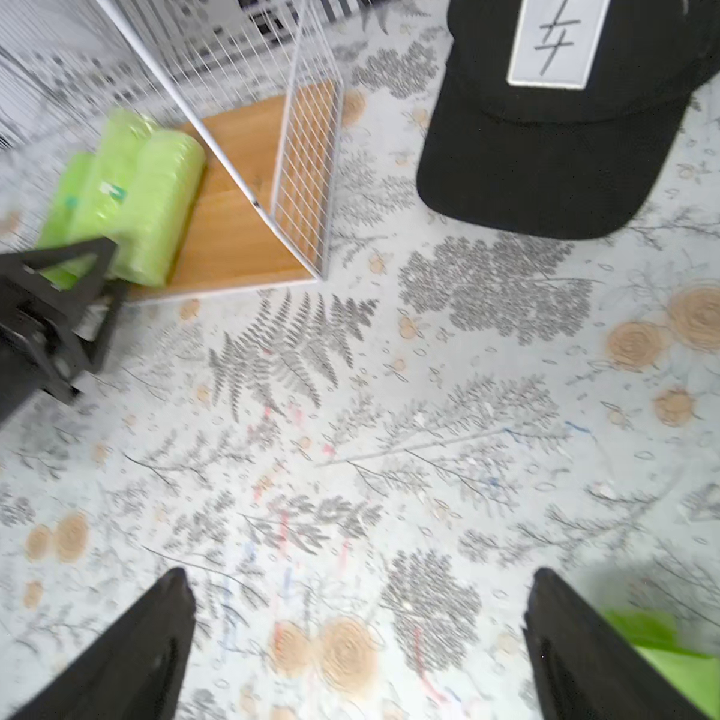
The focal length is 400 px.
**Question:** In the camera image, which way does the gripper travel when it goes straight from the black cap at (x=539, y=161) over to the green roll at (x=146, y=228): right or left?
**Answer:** left

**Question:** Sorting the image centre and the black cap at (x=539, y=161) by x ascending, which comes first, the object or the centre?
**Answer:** the centre

